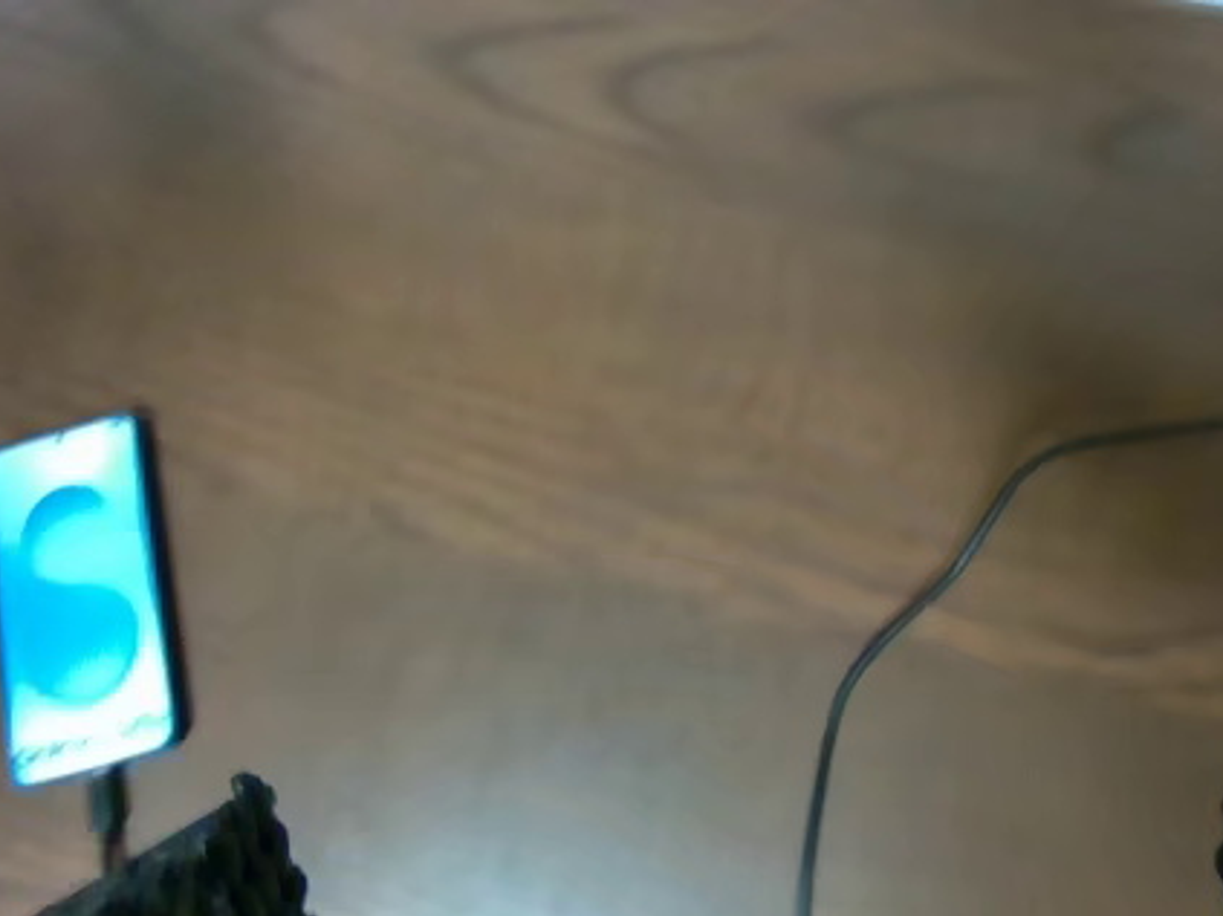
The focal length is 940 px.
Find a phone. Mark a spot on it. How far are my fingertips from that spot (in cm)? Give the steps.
Where the fingertips would meet: pixel (729, 860), depth ≈ 9.5 cm
Phone: pixel (93, 694), depth ≈ 40.3 cm
Ahead = object depth − fingertip depth = 40.3 − 9.5 = 30.8 cm
Right of the fingertips ≈ -27.6 cm
Down from the fingertips ≈ 4.3 cm
Straight-line distance = √(ahead² + right² + down²) = √(30.8² + (-27.6)² + 4.3²) = 41.6 cm
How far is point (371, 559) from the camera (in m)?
0.422
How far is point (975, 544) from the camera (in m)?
0.410
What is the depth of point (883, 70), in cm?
47.0
